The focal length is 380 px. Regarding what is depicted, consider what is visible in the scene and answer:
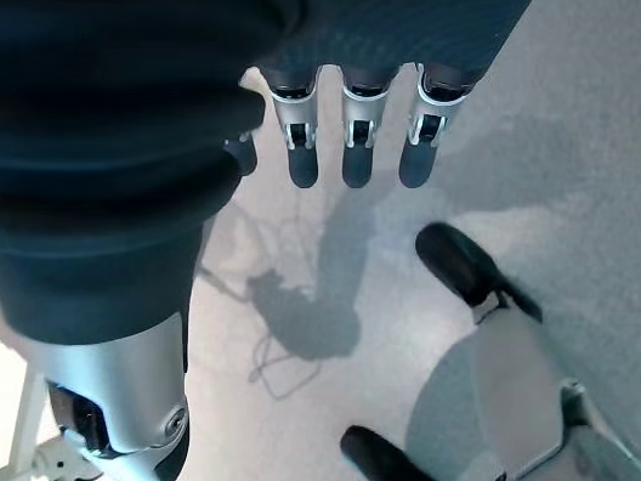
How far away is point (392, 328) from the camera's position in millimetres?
598

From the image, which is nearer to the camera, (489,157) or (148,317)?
(148,317)

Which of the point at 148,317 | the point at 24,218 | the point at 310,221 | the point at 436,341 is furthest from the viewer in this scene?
the point at 310,221

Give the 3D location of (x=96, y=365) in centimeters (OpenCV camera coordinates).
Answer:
(-5.7, 3.2, 9.7)

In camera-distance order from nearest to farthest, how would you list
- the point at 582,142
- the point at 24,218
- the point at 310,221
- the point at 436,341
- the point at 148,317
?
1. the point at 24,218
2. the point at 148,317
3. the point at 582,142
4. the point at 436,341
5. the point at 310,221

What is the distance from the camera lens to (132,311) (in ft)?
0.300

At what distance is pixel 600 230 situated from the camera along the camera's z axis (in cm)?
49.0

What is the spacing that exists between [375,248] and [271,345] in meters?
0.266

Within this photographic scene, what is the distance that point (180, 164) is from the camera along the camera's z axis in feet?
0.247

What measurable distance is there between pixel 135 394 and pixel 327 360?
0.566m

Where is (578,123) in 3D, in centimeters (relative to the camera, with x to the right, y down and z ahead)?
(31.9, -14.4, 49.5)

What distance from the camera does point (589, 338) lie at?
49.8cm

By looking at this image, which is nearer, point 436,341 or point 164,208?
point 164,208

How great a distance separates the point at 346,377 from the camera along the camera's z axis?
0.632 m

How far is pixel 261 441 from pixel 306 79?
72.7cm

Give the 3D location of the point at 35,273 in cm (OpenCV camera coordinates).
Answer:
(-5.6, 0.7, 7.6)

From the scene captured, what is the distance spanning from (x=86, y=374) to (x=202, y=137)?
0.235 feet

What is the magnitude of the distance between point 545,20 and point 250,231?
1.706 ft

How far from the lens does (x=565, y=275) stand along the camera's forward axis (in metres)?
0.507

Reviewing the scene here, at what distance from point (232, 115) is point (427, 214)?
52.8cm

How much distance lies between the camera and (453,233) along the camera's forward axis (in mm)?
550

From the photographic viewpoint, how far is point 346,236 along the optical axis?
623 millimetres
